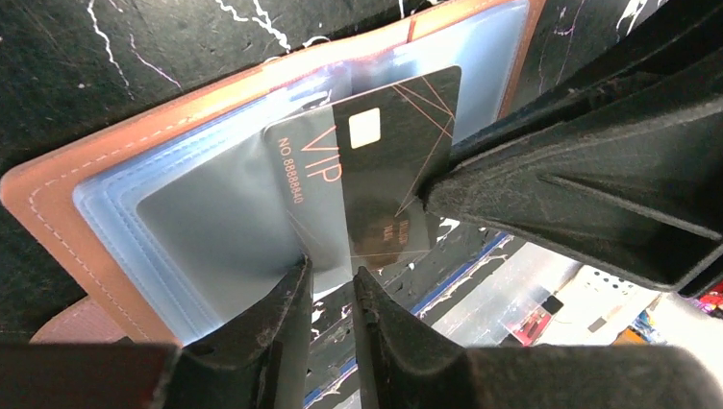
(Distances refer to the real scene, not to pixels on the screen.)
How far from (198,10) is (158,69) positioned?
1.4cm

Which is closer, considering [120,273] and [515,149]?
[120,273]

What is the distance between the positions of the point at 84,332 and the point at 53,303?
1.4cm

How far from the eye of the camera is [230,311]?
0.441 feet

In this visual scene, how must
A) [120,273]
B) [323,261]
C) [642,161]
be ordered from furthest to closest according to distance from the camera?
[323,261] > [642,161] > [120,273]

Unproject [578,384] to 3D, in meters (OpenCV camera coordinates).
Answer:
(0.017, 0.014, 0.032)

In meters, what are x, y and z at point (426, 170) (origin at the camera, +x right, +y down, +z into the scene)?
(0.021, -0.011, 0.137)

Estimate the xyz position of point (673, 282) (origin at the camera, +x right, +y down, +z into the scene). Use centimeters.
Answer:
(9.3, 2.3, 12.8)

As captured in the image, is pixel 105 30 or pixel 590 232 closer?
pixel 105 30

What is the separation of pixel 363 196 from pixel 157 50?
2.91 inches

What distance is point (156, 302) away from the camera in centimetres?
11.1

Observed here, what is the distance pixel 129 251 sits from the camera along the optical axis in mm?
95

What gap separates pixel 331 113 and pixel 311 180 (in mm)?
22

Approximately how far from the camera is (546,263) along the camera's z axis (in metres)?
0.513

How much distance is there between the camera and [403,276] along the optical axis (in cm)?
24.1

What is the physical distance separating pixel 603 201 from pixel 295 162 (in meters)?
0.092

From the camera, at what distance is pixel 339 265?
0.512 feet

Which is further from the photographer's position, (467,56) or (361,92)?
(467,56)

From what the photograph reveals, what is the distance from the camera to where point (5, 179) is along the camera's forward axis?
0.071m

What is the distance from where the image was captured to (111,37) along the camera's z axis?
0.238 ft

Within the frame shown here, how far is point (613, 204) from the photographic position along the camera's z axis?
123mm

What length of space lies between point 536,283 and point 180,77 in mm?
556

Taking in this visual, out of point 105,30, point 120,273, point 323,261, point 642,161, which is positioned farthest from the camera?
point 323,261
